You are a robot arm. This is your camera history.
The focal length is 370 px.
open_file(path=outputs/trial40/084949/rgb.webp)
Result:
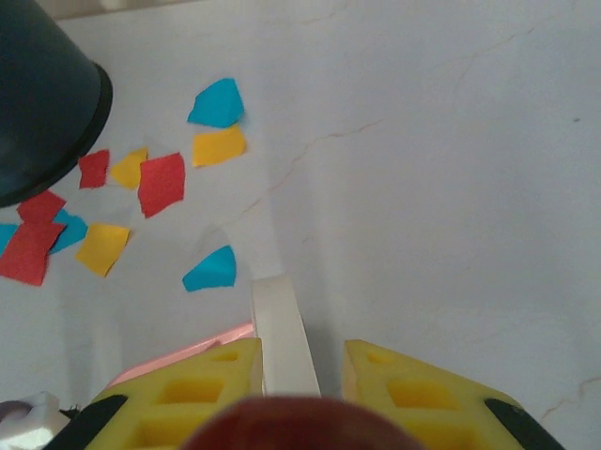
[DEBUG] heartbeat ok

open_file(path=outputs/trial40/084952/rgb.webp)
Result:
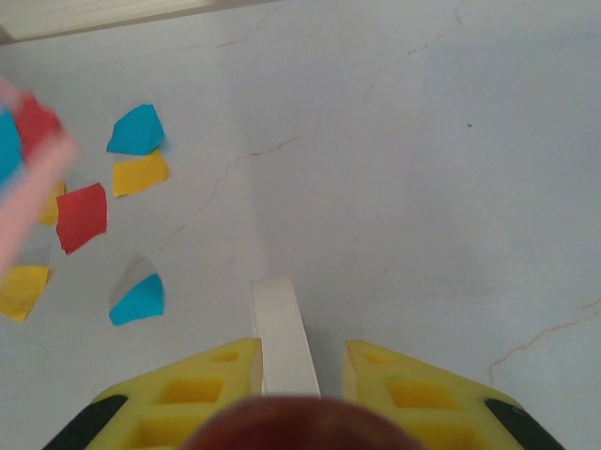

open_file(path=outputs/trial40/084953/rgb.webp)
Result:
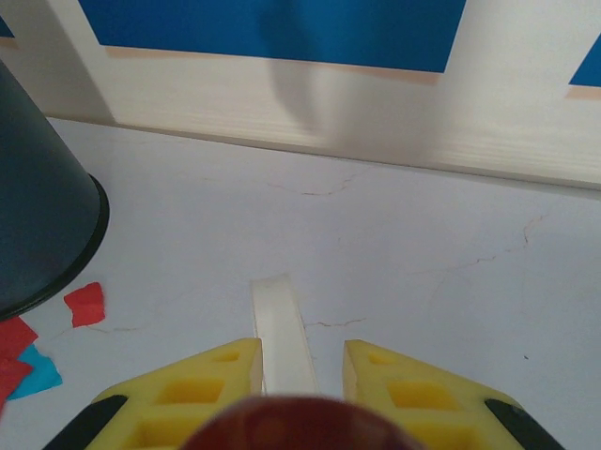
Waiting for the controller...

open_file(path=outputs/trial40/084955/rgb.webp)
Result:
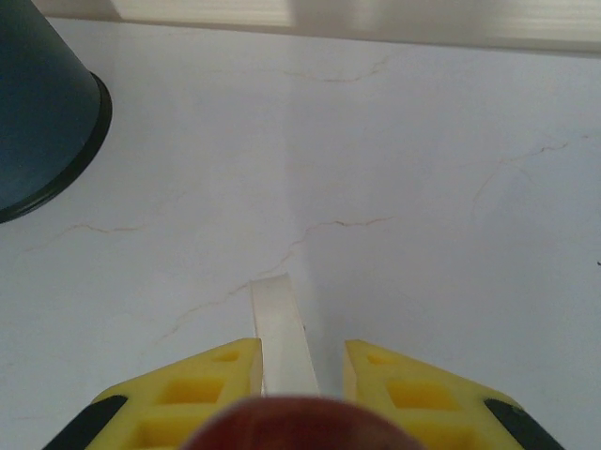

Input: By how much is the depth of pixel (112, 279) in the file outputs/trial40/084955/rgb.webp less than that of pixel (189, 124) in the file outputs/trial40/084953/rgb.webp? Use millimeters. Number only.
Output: 212
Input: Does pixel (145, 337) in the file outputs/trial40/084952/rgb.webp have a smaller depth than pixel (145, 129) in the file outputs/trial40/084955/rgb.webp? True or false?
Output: true
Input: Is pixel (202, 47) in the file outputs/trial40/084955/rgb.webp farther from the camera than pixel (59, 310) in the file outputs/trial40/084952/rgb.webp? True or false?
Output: true
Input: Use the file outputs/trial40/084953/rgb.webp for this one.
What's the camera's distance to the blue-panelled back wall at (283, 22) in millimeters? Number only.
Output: 392
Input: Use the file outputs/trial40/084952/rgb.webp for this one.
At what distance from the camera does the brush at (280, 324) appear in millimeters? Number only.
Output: 164
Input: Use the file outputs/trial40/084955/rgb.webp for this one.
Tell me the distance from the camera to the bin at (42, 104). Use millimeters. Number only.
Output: 340
